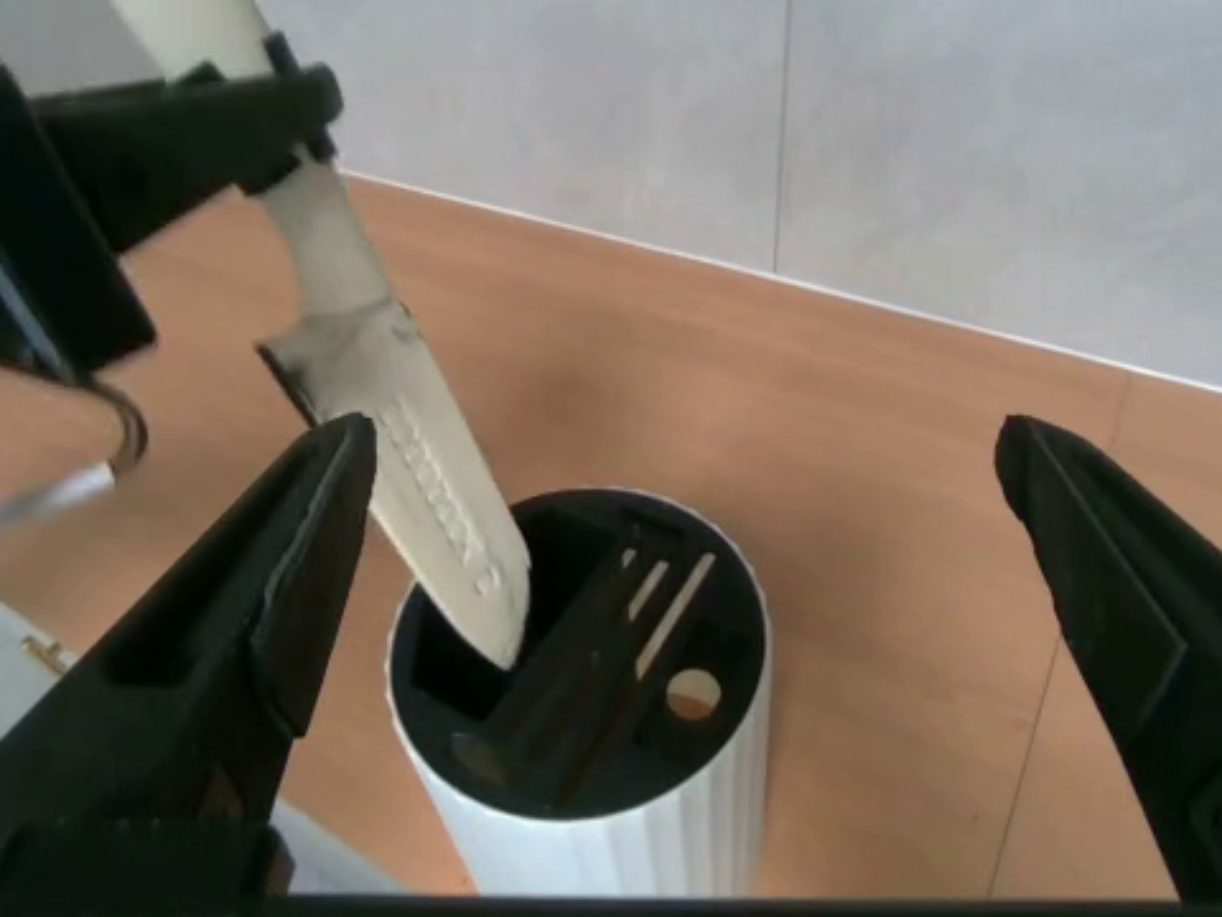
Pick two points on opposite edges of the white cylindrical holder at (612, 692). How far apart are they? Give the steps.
Physical size ~ 14.4 cm
Opposite edges: (390, 692), (770, 692)
Apparent size = 770 - 390 = 380 px
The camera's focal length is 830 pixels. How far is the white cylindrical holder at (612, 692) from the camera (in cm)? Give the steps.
Distance = focal length * physical size / apparent size = 830 * 14.4 / 380 = 31.5 cm
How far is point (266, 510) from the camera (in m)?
0.10
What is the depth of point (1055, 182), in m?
0.61
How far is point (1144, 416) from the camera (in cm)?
65.0
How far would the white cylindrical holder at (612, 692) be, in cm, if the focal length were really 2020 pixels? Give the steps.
Distance = focal length * physical size / apparent size = 2020 * 14.4 / 380 = 76.5 cm
